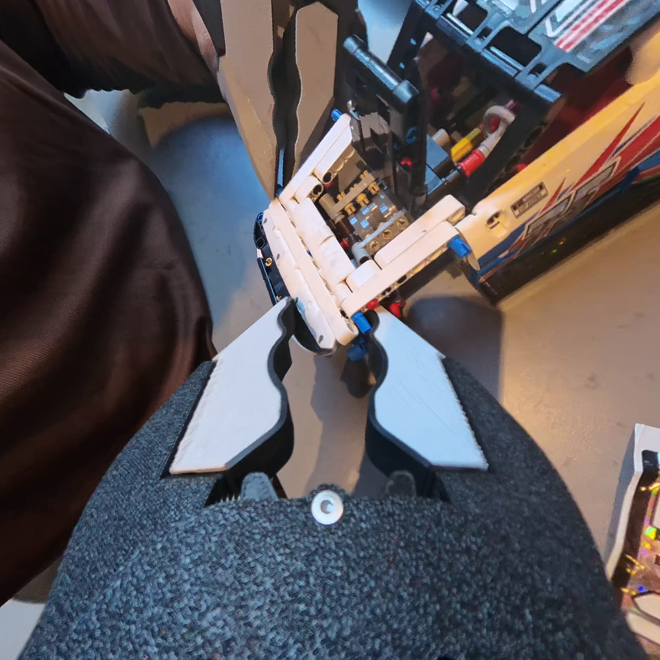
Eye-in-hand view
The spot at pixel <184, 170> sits 28.5 cm from the camera.
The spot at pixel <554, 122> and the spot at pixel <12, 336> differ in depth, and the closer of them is the spot at pixel <554, 122>.
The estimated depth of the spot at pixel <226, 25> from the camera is 13.1 cm.
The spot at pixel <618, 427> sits 11.7 cm from the camera.
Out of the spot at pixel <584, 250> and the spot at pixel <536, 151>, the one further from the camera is the spot at pixel <584, 250>.
